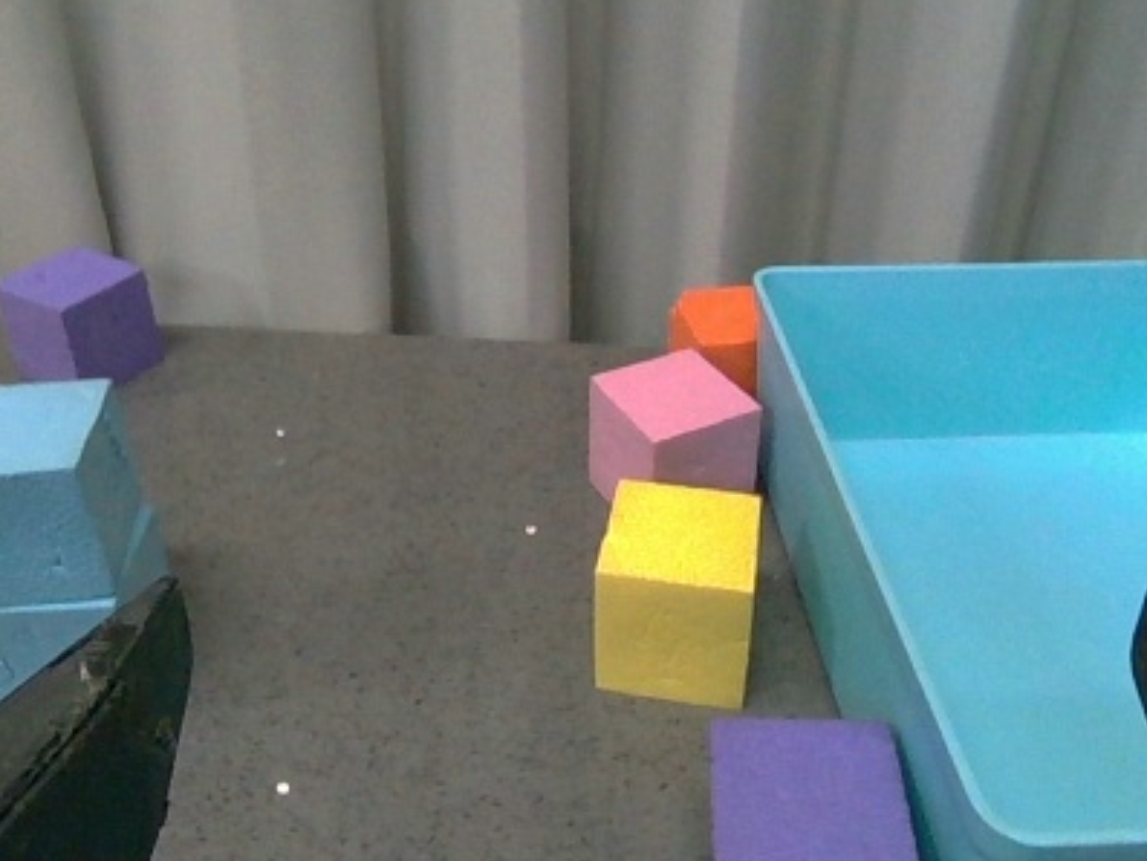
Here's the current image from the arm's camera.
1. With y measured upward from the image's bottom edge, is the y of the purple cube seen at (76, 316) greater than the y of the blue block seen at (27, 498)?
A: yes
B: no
A: yes
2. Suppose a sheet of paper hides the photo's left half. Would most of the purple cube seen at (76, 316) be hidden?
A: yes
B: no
A: yes
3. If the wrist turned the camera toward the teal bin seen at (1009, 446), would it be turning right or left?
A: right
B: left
A: right
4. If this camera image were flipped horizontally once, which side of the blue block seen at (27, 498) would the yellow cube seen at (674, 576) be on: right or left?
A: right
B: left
B: left
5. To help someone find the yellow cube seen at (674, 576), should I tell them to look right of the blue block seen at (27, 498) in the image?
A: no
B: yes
B: yes
